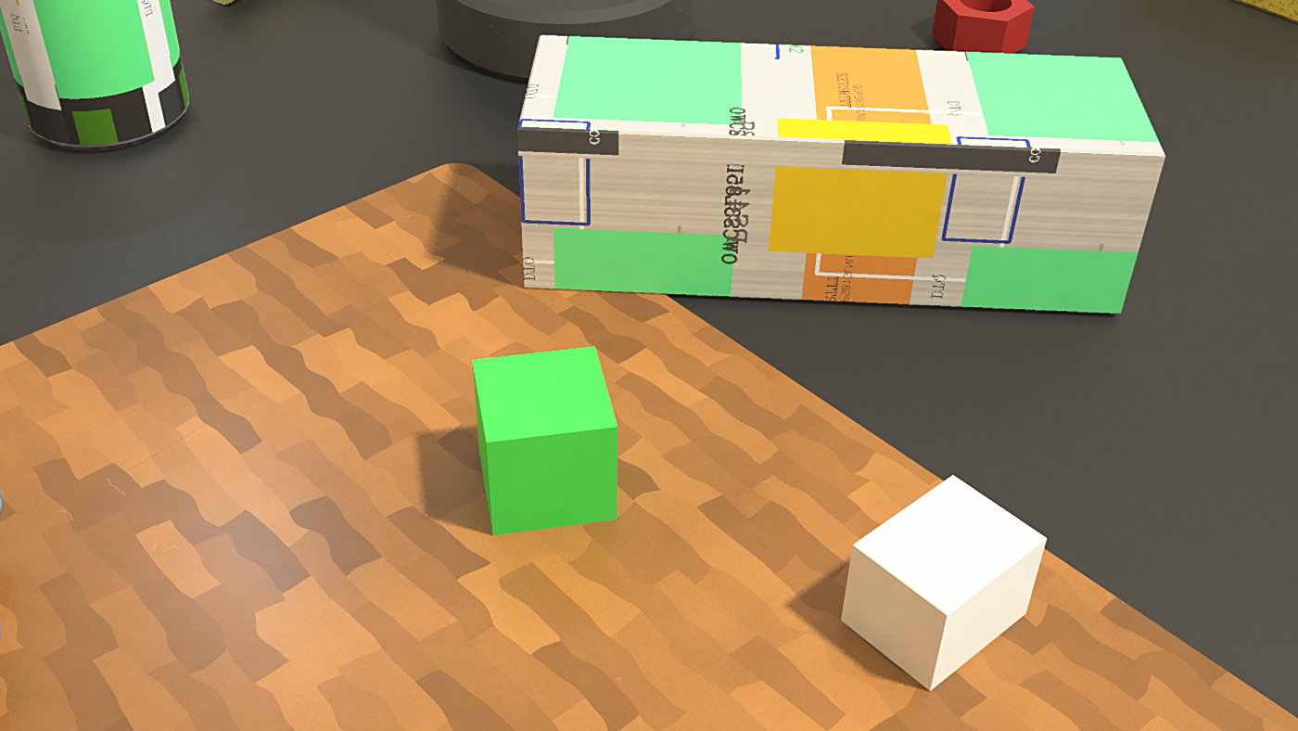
Q1. I need the depth offset of the nut at pixel (983, 25) relative to the box at pixel (833, 173), please. Report lengths in cm. Roughly is fine. Format: JSON
A1. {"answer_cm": 18}

Q2. Tell me the distance from the viewpoint to the spot at pixel (504, 457). Report lengths in cm. Roughly is fine. Format: JSON
A2. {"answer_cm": 40}

Q3. Give me the direct distance from the box at pixel (833, 173) to the spot at pixel (44, 102). Report lengths in cm. Roughly is fine. Format: JSON
A3. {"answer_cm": 32}

Q4. Is distance camera to the block at pixel (546, 440) smaller than 70 centimeters? Format: JSON
A4. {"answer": true}

